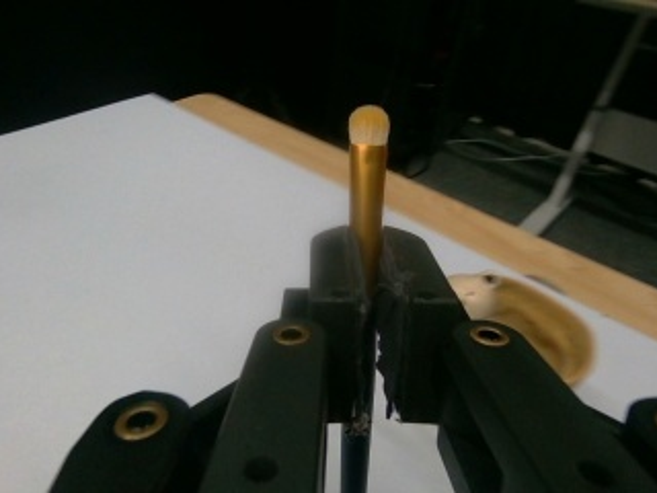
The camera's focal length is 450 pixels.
Give the 3D distance separating the spot at (x=337, y=103) and the slim makeup brush at (x=366, y=196). I need it in feet.
Answer: approx. 5.1 ft
The spot at (x=337, y=103) vs the spot at (x=481, y=300): is the first one nearer the camera? (yes/no)
Answer: no
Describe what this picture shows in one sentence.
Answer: A black robotic gripper holds a slim brush upright with its pale bristles at the top, over a white surface with a wooden edge, and a blurry tan and brown object sits behind it on the right.
Say which is more distant from the camera: the spot at (x=567, y=364) or the slim makeup brush at (x=366, y=196).
Answer: the spot at (x=567, y=364)
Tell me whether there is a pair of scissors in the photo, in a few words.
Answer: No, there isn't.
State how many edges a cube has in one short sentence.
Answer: A cube has twelve edges.
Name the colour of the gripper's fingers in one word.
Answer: Black
